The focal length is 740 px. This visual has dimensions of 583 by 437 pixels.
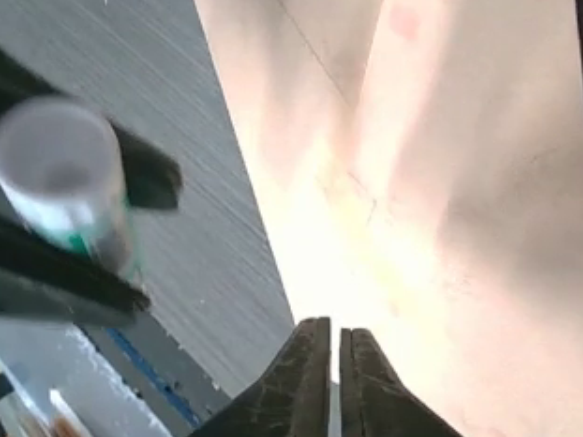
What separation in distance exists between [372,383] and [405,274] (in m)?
0.083

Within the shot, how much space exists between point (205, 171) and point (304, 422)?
0.530 feet

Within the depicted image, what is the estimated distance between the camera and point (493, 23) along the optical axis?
0.425ft

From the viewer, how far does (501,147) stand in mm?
142

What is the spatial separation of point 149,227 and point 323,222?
0.125 meters

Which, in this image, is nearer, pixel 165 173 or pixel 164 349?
pixel 165 173

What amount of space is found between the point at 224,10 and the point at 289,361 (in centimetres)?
10.7

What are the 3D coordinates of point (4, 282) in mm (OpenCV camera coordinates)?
(-48, 11, 127)

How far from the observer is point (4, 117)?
0.436ft

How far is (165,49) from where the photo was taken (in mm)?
226

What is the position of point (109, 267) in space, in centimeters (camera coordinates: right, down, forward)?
(-3.4, 0.9, 14.0)

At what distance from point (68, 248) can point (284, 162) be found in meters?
0.084

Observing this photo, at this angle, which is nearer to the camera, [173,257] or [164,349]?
[173,257]

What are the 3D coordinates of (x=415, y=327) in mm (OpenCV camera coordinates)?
(33, 29, 194)

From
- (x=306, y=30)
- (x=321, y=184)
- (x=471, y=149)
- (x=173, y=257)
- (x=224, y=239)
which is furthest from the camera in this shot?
(x=173, y=257)

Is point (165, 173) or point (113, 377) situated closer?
point (165, 173)

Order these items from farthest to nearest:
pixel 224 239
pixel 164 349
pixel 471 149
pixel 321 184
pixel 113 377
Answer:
pixel 113 377 → pixel 164 349 → pixel 224 239 → pixel 321 184 → pixel 471 149

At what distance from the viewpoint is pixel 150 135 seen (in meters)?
0.263

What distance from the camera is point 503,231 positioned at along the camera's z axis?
0.500 ft

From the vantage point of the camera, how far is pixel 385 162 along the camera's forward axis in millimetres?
170

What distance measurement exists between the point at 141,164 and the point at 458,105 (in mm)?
64

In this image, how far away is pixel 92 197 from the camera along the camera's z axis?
0.387 feet

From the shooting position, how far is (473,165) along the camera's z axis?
15.0 centimetres
